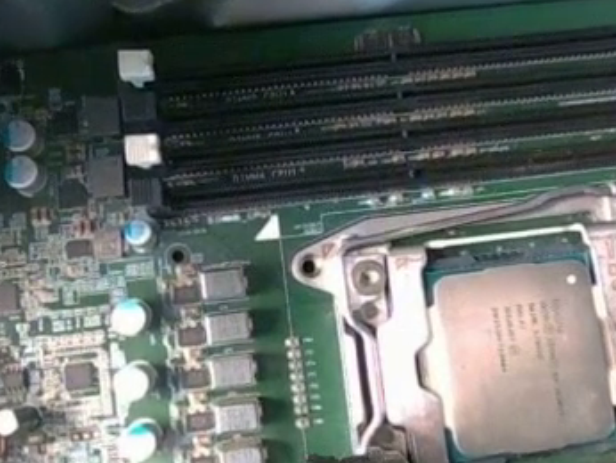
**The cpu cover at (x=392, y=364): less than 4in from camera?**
no

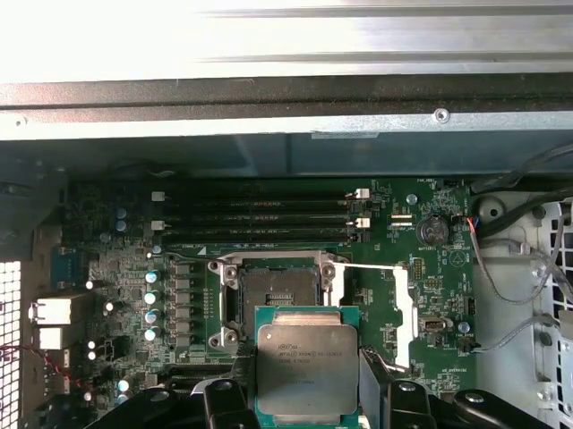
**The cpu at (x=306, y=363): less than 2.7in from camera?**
no

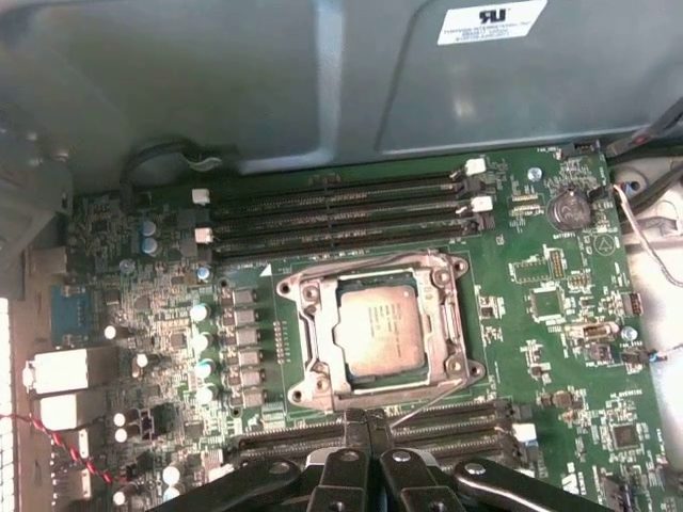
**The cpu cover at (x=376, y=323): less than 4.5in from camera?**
no

